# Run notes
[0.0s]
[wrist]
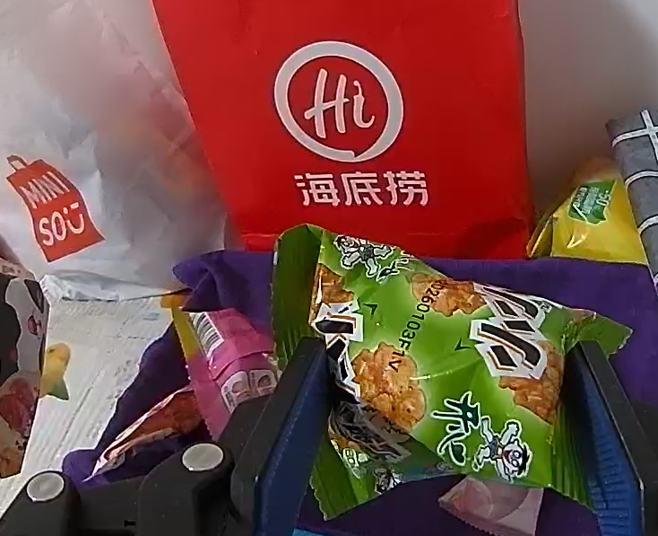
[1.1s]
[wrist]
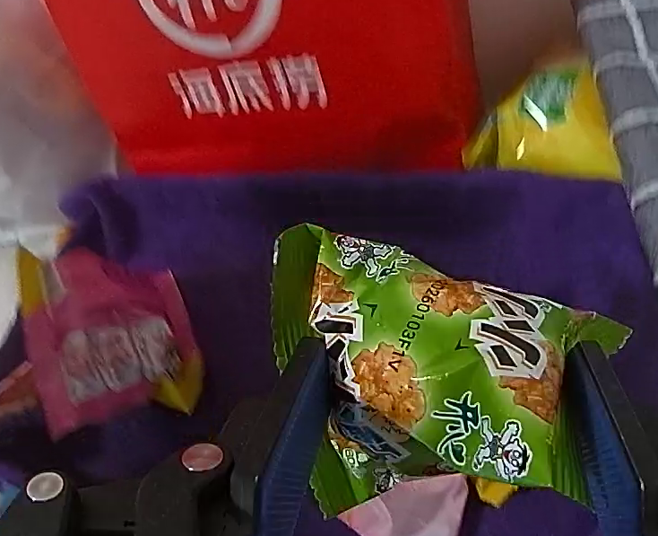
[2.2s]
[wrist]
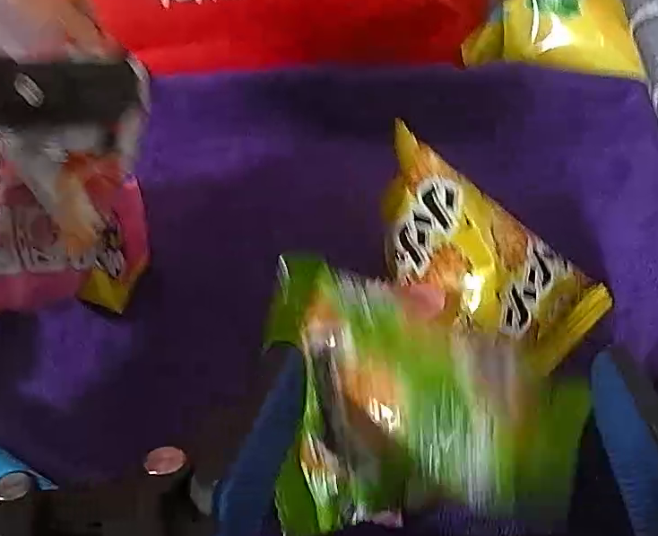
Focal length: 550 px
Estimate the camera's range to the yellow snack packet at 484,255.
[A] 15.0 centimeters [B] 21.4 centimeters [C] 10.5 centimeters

[A]

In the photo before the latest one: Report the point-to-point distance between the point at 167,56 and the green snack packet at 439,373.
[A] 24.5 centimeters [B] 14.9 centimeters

[A]

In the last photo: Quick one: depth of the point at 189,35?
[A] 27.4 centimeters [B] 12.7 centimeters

[A]

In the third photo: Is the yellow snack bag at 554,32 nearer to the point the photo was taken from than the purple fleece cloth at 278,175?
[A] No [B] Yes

[B]

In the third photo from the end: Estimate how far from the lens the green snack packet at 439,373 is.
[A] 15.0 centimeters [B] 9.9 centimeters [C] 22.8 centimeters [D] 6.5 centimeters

[B]

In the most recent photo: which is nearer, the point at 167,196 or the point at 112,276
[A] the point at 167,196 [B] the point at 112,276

[B]

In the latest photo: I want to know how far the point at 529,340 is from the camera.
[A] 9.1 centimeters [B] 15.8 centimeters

[B]

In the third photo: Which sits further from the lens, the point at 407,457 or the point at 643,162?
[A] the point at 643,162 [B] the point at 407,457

[A]

